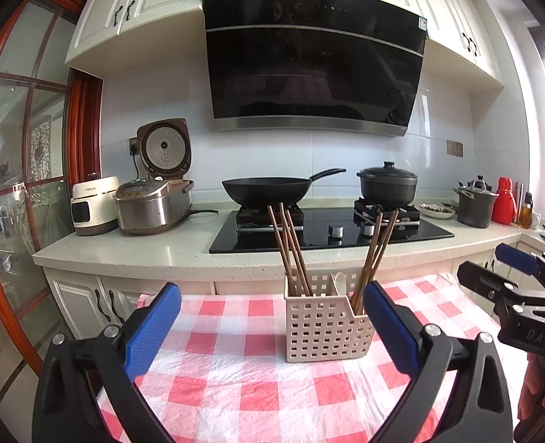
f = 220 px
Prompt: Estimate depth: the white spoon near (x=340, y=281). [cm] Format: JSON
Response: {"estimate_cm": 34.6}

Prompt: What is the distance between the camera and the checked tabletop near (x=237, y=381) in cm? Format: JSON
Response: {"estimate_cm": 28.3}

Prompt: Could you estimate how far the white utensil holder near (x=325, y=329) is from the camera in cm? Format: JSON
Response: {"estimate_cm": 29.3}

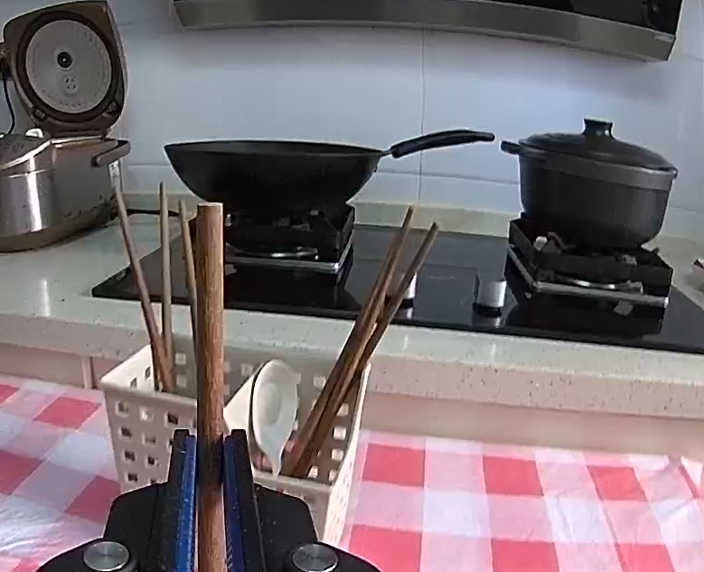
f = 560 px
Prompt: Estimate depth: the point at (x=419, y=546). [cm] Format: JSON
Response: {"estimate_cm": 39.6}

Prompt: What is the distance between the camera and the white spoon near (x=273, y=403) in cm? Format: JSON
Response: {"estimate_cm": 36.0}

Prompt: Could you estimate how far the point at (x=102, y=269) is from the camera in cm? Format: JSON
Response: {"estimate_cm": 69.6}

